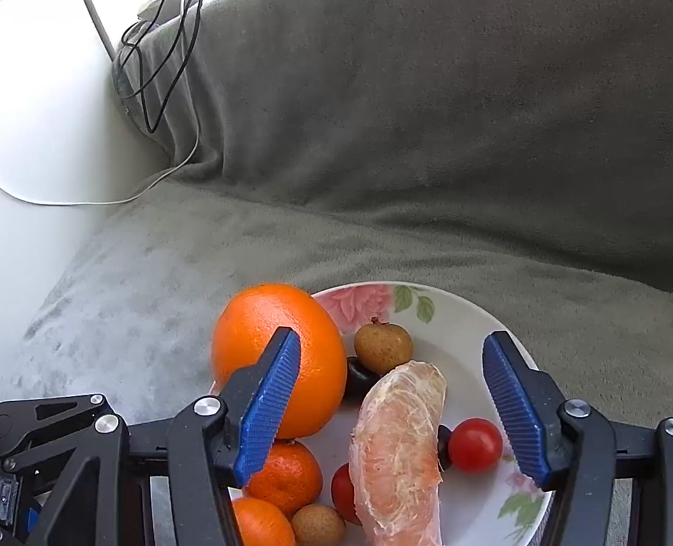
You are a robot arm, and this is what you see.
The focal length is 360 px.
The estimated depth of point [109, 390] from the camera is 263 mm.
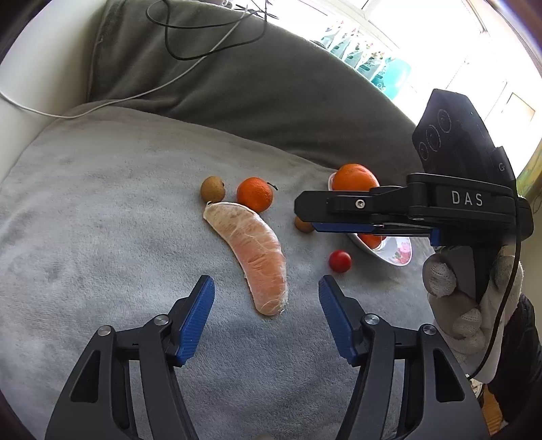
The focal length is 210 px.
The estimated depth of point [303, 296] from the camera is 177 mm.
